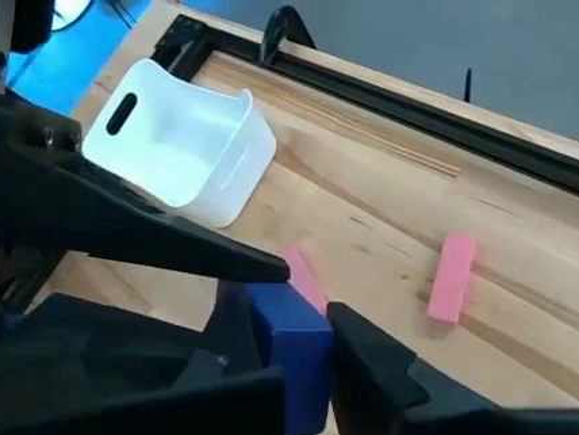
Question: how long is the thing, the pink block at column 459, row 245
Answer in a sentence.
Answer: Measured end to end, the pink block at column 459, row 245 is approximately 76mm.

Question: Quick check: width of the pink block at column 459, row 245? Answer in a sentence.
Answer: The estimated width of the pink block at column 459, row 245 is 25mm.

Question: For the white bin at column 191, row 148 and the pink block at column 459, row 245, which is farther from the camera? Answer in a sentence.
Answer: Between the white bin at column 191, row 148 and the pink block at column 459, row 245, the greater distance from the camera belongs to the white bin.

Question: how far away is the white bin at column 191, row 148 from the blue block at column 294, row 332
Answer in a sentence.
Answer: The distance from the blue block at column 294, row 332 to the white bin at column 191, row 148 is 483mm.

